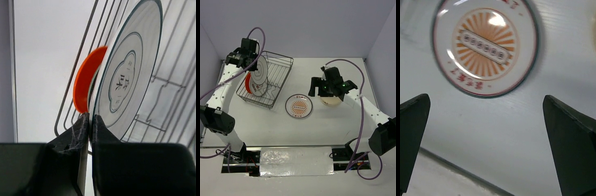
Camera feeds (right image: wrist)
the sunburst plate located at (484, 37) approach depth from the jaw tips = 16.3 cm
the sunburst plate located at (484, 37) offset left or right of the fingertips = left: 0.9 cm
